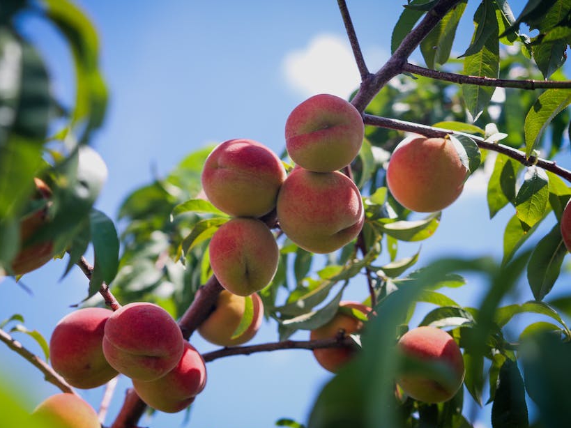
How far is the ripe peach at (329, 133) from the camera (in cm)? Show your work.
Edges: (284, 133), (364, 133)
True span ≈ 6.1 cm
Apparent span = 364 − 284 = 80 px
Focal length ≈ 1340 px
Distance = focal length × true span / apparent span = 1340 × 6.1 / 80 = 102.2 cm
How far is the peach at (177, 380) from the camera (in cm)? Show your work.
Edges: (144, 402), (203, 359)
True span ≈ 5.7 cm
Apparent span = √((203 − 144)² + (402 − 359)²) = 73 px
Distance = focal length × true span / apparent span = 1340 × 5.7 / 73 = 104.6 cm
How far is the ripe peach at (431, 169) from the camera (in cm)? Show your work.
Edges: (386, 174), (467, 174)
True span ≈ 6.5 cm
Apparent span = 467 − 386 = 81 px
Distance = focal length × true span / apparent span = 1340 × 6.5 / 81 = 107.5 cm
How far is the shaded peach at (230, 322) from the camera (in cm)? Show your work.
Edges: (197, 329), (258, 329)
True span ≈ 5.3 cm
Apparent span = 258 − 197 = 61 px
Distance = focal length × true span / apparent span = 1340 × 5.3 / 61 = 116.4 cm
